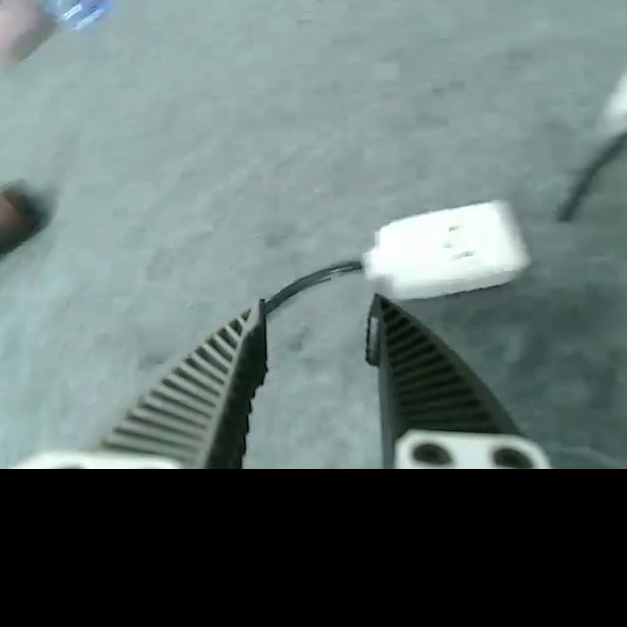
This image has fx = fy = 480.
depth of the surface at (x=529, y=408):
6.5 in
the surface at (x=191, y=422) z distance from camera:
3.3 in
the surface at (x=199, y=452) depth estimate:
3.1 in
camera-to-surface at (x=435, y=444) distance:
3.0 in
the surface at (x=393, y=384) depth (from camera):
3.7 in
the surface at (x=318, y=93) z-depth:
8.4 in
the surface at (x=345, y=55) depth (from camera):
8.5 in
